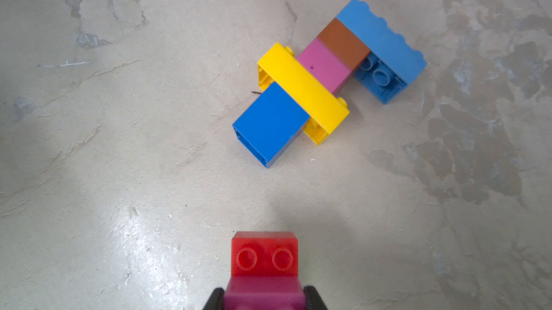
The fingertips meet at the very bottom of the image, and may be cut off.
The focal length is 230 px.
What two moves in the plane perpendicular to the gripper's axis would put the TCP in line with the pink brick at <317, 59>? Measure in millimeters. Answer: right: 32 mm / up: 83 mm
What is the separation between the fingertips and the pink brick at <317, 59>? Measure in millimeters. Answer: 134 mm
